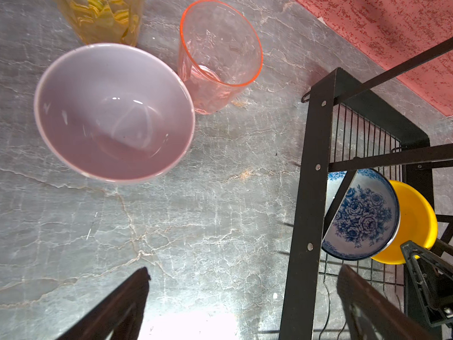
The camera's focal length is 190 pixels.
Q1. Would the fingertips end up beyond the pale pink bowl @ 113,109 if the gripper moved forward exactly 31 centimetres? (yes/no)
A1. Yes

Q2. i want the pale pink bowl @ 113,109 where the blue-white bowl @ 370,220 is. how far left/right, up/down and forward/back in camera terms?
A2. Right: 31.7 centimetres / down: 12.7 centimetres / forward: 4.3 centimetres

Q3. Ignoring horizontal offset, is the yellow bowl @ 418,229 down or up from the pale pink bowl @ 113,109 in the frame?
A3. Down

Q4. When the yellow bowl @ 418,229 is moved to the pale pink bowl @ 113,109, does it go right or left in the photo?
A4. Left

